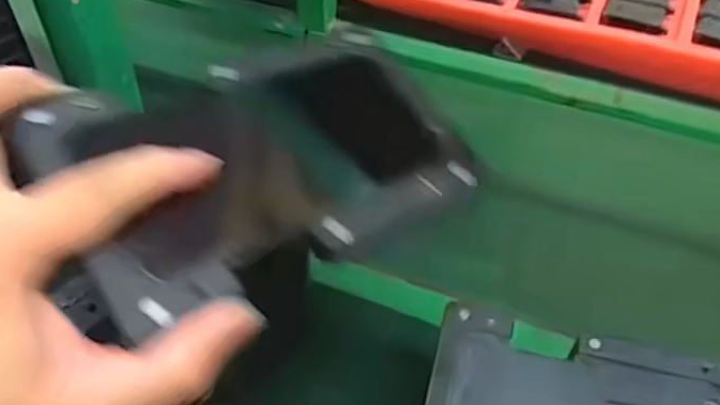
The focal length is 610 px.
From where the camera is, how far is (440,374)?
357 millimetres

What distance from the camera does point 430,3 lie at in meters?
0.849

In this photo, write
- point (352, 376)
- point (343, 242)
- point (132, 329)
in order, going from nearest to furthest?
point (132, 329), point (343, 242), point (352, 376)

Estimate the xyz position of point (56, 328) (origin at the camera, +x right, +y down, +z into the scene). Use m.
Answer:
(-0.101, 0.043, 0.195)

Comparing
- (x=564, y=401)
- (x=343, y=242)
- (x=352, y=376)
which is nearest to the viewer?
(x=343, y=242)

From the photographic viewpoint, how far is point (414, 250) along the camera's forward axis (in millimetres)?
571

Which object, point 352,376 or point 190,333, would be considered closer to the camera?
point 190,333

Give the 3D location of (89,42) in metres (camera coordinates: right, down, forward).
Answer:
(-0.204, -0.118, 0.465)

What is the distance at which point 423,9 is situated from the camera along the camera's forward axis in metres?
0.854

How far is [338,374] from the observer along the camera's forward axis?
0.509m

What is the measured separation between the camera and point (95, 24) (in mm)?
466

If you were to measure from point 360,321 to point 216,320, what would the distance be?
322mm

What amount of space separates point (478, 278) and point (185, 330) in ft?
1.327

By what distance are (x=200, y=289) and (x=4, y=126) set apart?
0.091 meters

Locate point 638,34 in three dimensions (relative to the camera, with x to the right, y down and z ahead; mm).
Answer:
(338, -199, 780)

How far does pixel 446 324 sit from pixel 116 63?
0.331 metres

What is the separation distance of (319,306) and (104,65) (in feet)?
0.850

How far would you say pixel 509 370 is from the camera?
36.7 cm

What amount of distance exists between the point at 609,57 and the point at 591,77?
3.1 centimetres

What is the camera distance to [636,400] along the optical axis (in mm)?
358

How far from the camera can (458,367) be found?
1.190 ft

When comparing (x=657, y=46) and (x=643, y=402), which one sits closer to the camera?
(x=643, y=402)

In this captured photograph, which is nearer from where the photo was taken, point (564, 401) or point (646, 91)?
point (564, 401)
